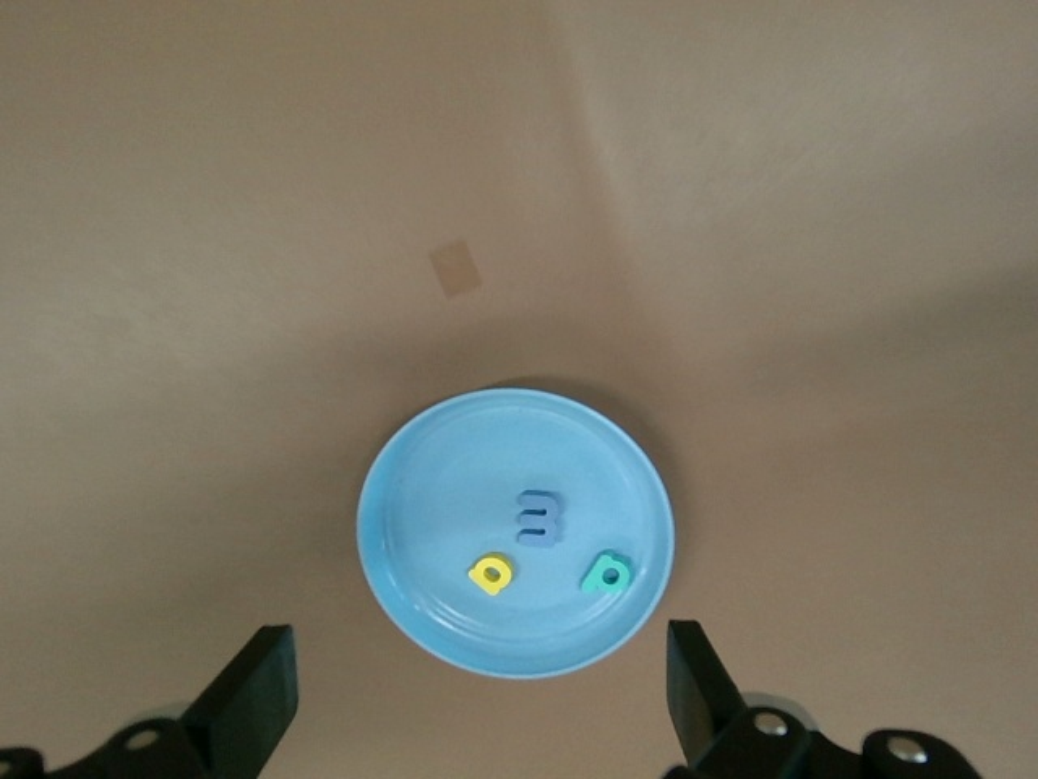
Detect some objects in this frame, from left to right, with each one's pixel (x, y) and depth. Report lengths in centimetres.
1. yellow letter: [493, 573], 42.0 cm
2. blue plate: [506, 533], 41.2 cm

